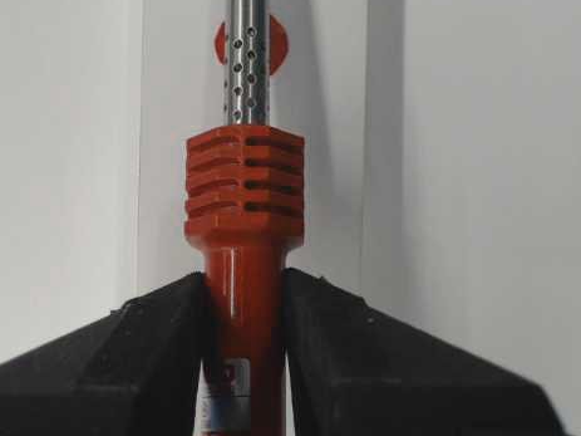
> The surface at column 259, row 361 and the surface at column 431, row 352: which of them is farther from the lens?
the surface at column 259, row 361
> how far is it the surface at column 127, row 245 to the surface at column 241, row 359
0.075 m
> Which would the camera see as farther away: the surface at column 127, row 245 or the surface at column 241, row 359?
the surface at column 127, row 245
